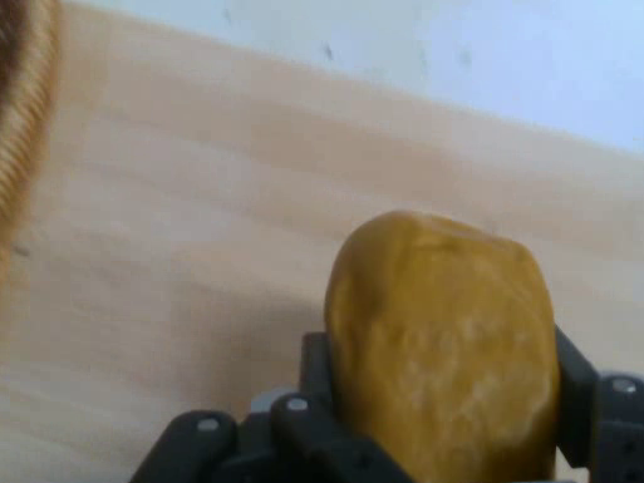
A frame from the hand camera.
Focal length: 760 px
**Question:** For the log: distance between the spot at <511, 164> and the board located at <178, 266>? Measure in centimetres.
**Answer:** 13.3

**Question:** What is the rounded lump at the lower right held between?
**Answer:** It is held between the black fingers of a gripper.

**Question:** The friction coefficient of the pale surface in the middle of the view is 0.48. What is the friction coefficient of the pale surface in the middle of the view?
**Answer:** The friction coefficient of that surface is 0.48.

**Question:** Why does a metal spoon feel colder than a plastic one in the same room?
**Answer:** Metal conducts heat away from your hand faster than plastic does.

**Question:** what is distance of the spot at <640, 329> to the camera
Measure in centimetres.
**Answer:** 27.9

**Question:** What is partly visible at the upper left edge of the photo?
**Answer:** A woven rim, like a basket's

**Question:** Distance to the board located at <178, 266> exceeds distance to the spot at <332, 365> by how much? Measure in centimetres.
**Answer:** 10.6

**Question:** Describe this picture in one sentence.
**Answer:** A gripper holds a smooth, rounded, yellowish-brown object over a pale wooden surface, with a woven rim at the left and a white area at the top.

